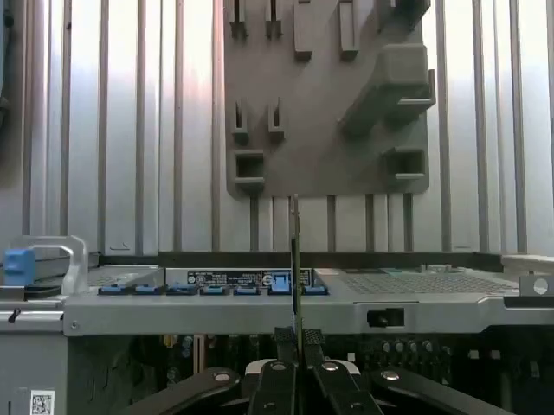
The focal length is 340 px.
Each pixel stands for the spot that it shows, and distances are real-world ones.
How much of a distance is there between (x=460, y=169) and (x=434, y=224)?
0.210 ft

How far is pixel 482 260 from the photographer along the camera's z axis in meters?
0.323

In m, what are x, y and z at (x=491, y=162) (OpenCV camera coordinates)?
(0.224, -0.052, 0.353)

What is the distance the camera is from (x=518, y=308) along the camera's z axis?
0.199 meters

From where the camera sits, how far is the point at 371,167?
34.8 centimetres

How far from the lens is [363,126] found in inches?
12.80

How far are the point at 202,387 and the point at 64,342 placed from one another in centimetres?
12.7

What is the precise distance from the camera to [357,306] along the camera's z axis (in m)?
0.183

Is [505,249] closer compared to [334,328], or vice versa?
[334,328]

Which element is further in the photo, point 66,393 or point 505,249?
point 505,249

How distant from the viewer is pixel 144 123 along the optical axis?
0.354 meters

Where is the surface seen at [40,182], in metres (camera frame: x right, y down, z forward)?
(-0.243, -0.031, 0.350)

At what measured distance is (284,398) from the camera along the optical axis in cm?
9.2

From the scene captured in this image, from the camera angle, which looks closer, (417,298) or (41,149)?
(417,298)

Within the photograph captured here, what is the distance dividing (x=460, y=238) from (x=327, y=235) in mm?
137

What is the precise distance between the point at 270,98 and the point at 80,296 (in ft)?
0.817

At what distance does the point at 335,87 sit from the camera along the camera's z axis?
349 millimetres
